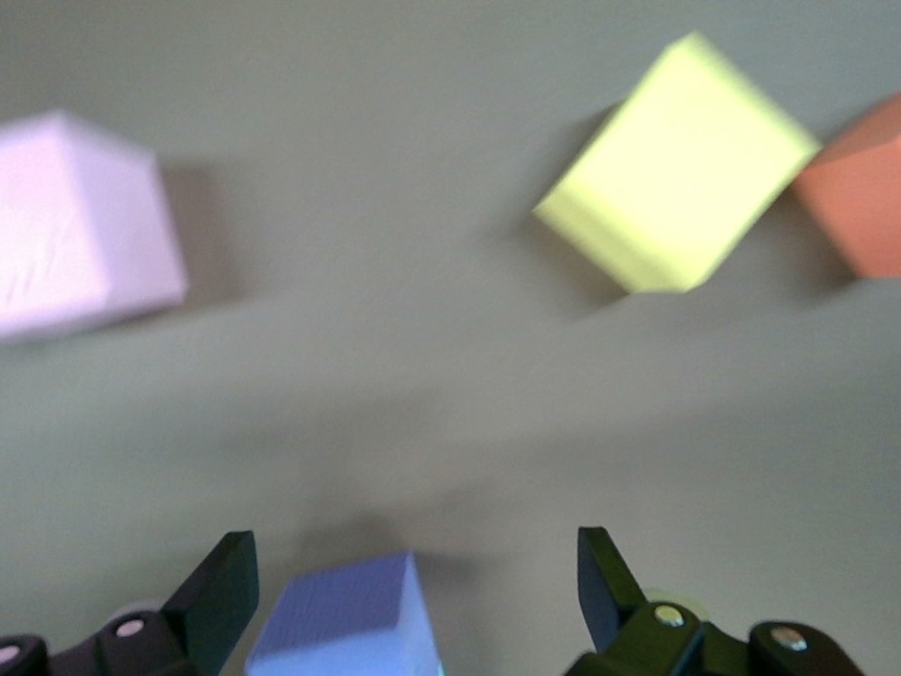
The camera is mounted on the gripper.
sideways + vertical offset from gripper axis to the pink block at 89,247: 11.6 cm left, 8.9 cm up
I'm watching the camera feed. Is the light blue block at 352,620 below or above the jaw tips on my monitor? below
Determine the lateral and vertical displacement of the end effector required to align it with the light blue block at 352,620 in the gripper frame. 2.7 cm left, 5.0 cm down
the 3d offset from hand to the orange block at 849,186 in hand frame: 17.0 cm right, 11.5 cm up, 6.4 cm forward
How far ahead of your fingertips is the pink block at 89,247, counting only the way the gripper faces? 3.6 cm
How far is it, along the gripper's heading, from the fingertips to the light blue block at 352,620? 3.5 cm
